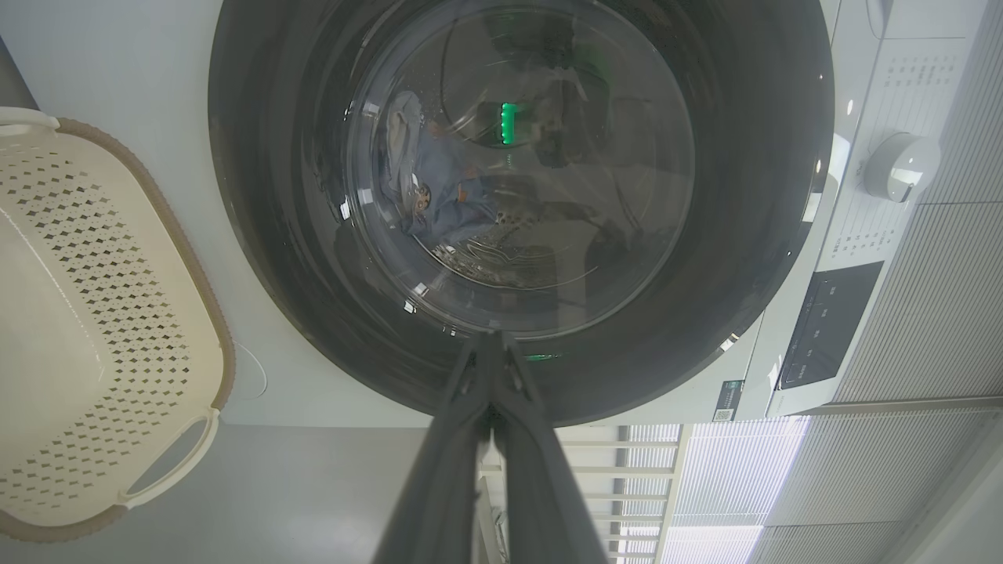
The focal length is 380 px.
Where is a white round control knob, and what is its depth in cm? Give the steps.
Location: (900, 165)
Opposite edges: (891, 199), (911, 134)
Span in pixels = √((911 - 891)² + (199 - 134)²) = 68 px
True span ≈ 5.2 cm
Depth = focal length × true span / span in pixels = 380 × 5.2 / 68 = 29.1 cm
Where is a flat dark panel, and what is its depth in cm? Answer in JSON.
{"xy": [822, 330], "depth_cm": 39.4}
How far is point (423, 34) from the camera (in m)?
0.294
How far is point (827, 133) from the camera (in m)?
0.261
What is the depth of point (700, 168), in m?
0.303
